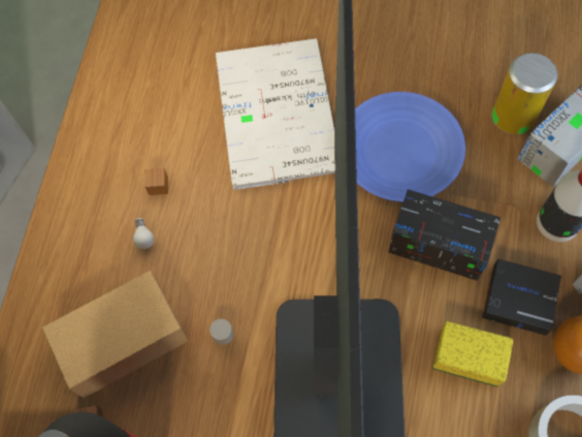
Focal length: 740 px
Need the closer of the sponge seen at (473,353) and the surface at (316,154) to the camera.
the sponge seen at (473,353)
Out of the surface at (407,97) and the bottle seen at (572,203), which one is the farther away?
the surface at (407,97)
If I drew a straight line from the sponge seen at (473,353) to the bottle seen at (572,203), how long would it be? A rough figure will do.
around 9 inches
Which is closer to the camera if you compare the surface at (275,39) and the surface at (265,284)?
the surface at (265,284)
Of the two, the surface at (224,329) and the surface at (291,60), which one is farther back?
the surface at (291,60)
distance from the box seen at (115,335) to the surface at (275,39)? A rough figure will do.
around 22 inches
Estimate the camera's range to the box seen at (115,335). A rough figure will do.
around 38 inches
From the camera's point of view, is the surface at (279,412) more than 80 inches away?
no
